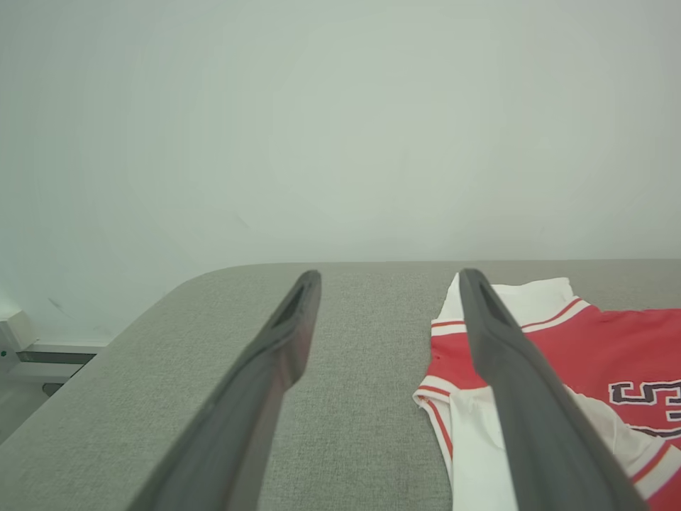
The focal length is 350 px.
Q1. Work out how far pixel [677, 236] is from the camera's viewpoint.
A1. approx. 0.590 m

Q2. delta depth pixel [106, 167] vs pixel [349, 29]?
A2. approx. 0.160 m

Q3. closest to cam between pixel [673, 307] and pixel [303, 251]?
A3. pixel [673, 307]

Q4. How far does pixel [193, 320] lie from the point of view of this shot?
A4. approx. 0.430 m

